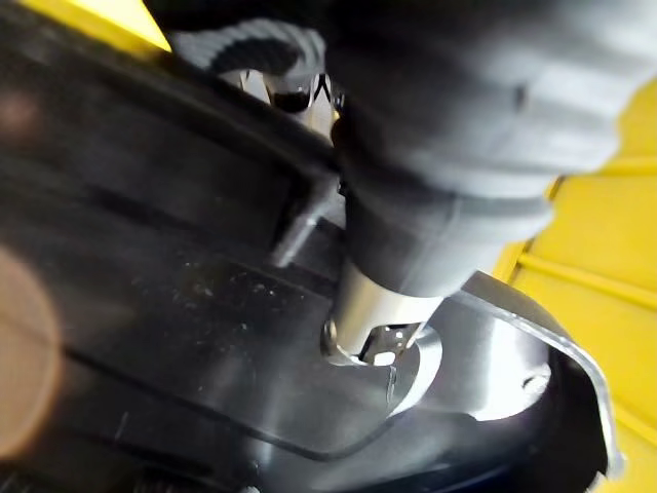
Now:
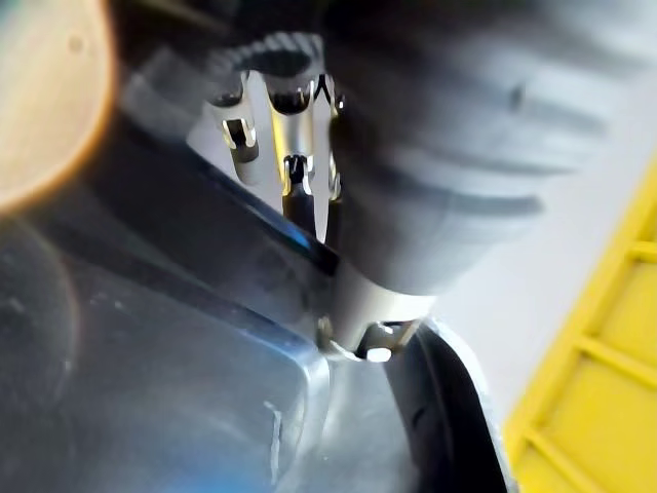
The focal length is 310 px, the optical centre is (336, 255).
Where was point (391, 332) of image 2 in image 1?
on the gripper
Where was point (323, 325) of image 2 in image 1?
on the gripper
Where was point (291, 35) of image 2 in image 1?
on the gripper
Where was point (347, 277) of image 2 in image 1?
on the gripper
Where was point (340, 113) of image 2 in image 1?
on the gripper
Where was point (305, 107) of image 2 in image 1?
on the gripper
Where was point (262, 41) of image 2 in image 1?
on the gripper
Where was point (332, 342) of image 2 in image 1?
on the gripper
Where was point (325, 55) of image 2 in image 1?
on the gripper
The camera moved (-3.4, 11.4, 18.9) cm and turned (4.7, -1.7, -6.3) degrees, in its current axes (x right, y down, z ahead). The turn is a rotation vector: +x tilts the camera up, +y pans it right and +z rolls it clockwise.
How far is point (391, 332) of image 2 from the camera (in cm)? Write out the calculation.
Same point in image 1: it moves with the camera, so can't triangulate
Estimated depth: about 9.2 cm
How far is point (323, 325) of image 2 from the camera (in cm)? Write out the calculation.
Same point in image 1: it moves with the camera, so can't triangulate
Estimated depth: about 11.3 cm
